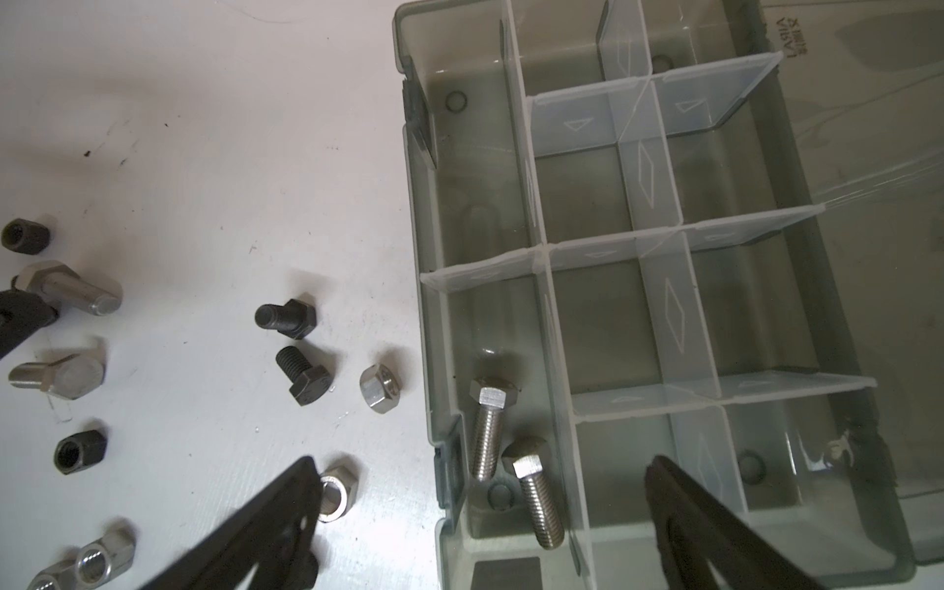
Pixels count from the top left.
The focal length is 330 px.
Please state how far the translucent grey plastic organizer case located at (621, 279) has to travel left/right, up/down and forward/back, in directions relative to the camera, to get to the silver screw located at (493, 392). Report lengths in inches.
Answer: left: 3.1 in, down: 2.2 in, back: 1.1 in
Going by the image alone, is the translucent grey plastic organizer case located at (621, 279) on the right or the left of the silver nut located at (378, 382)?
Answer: right
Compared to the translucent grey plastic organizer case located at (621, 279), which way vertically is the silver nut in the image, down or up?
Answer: down
